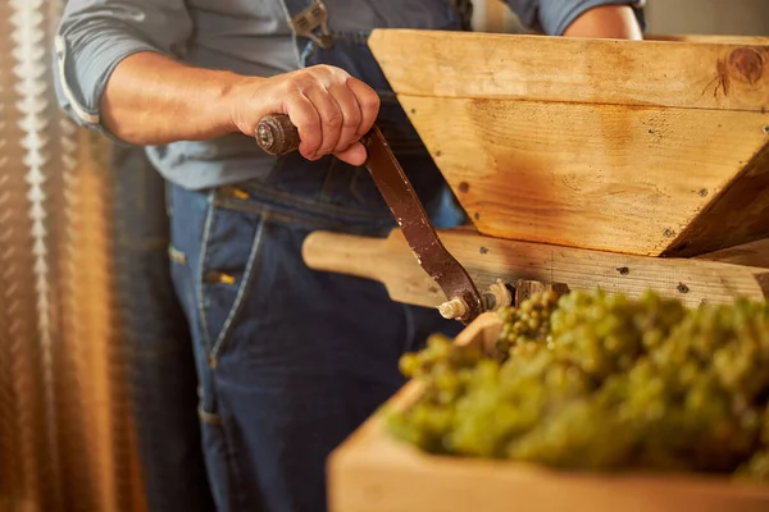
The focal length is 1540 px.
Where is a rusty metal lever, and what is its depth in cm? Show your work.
Location: (404, 214)
Endpoints: (273, 114), (496, 306)
Apparent span = √((496 − 273)² + (306 − 114)²) = 294 px
Actual span ≈ 24.9 cm
Distance from the camera = focal length × actual span / apparent span = 1540 × 24.9 / 294 = 130.4 cm
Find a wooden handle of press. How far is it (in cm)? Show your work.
Location: (344, 254)
Endpoints: (301, 247), (381, 259)
Apparent span = √((381 − 301)² + (259 − 247)²) = 81 px
Actual span ≈ 7.5 cm
Distance from the camera = focal length × actual span / apparent span = 1540 × 7.5 / 81 = 142.6 cm
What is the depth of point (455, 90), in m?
1.310
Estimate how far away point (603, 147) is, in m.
1.260
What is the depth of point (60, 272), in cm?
183.9
